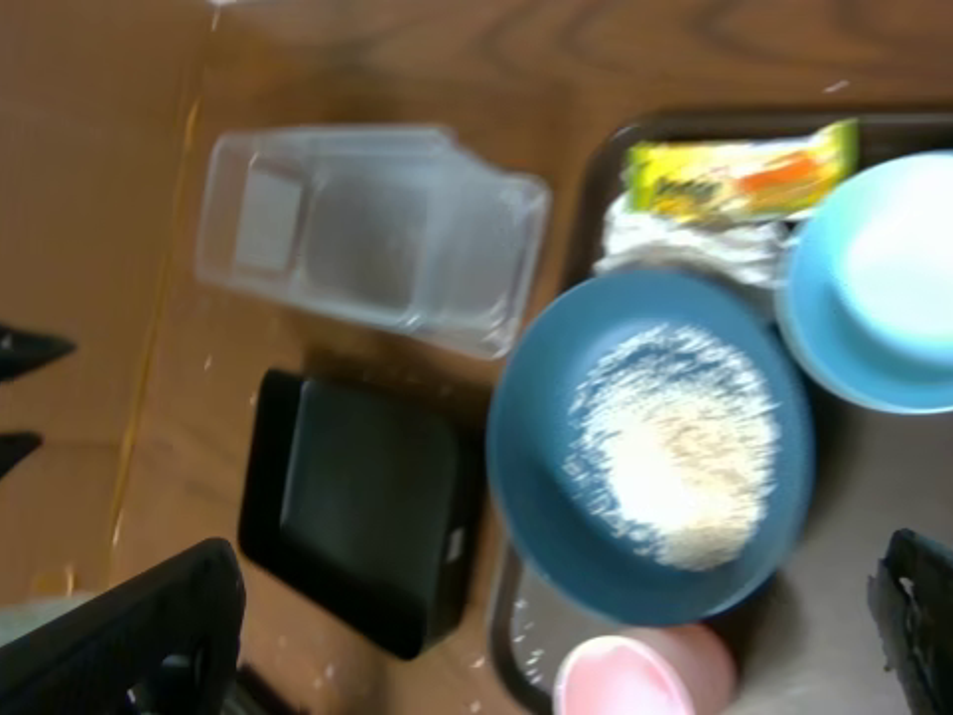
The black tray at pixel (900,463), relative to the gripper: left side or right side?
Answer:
Pretty sure it's right.
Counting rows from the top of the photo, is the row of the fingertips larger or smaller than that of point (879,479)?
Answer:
The row number is larger for the fingertips.
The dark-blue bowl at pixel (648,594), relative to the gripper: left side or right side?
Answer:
Pretty sure it's right.
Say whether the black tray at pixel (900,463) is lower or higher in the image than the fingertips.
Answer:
The black tray at pixel (900,463) is higher in the image.
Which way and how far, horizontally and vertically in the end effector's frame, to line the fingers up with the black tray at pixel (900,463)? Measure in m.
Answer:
It's 0.181 m to the right and 0.118 m down in the gripper's frame.
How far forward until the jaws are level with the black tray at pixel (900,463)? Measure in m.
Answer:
That'd be 0.208 m.
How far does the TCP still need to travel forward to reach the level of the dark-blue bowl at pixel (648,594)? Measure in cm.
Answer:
Close to 21.5 cm.
